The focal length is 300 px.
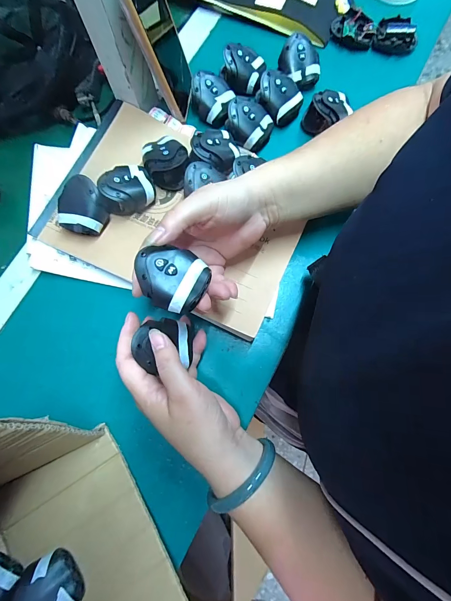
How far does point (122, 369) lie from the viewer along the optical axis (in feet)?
0.842

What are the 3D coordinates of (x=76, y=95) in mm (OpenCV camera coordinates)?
(-200, -275, 398)

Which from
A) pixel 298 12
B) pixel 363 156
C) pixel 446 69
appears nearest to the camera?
pixel 363 156

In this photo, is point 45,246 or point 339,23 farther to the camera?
point 339,23

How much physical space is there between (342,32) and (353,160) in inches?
11.53

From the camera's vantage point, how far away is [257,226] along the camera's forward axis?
286 millimetres

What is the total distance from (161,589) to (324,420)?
0.770 feet

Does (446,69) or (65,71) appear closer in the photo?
(65,71)

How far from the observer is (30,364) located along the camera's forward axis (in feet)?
1.110

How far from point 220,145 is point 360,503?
363 mm

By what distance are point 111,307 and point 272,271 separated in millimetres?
195

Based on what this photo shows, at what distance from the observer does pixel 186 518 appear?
0.997 ft

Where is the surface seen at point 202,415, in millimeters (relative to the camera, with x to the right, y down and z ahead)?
(-18, 89, 229)

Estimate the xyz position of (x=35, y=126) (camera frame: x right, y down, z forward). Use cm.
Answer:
(-26.0, -23.9, 40.8)

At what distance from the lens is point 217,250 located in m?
0.302

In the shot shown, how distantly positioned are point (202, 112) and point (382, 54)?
0.910ft

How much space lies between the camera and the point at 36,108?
395 millimetres

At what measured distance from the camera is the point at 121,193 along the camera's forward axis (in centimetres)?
33.0

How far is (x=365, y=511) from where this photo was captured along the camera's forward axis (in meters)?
0.171

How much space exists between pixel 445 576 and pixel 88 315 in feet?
1.176

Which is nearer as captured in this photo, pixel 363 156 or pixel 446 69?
pixel 363 156

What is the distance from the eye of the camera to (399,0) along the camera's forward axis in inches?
17.14

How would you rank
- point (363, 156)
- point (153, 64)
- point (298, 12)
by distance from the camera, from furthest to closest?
point (298, 12), point (153, 64), point (363, 156)
